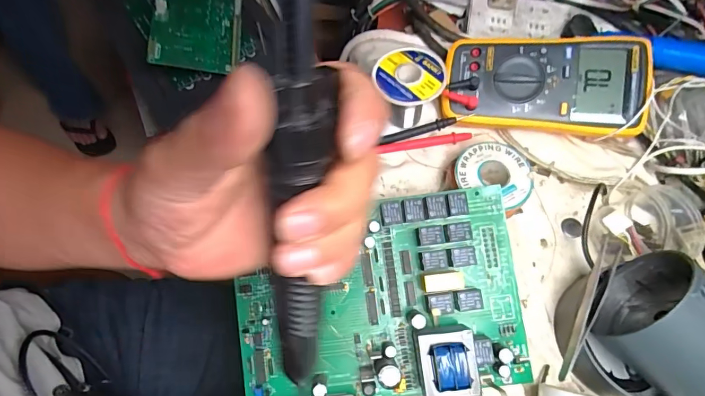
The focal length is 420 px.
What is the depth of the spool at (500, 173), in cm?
38.5
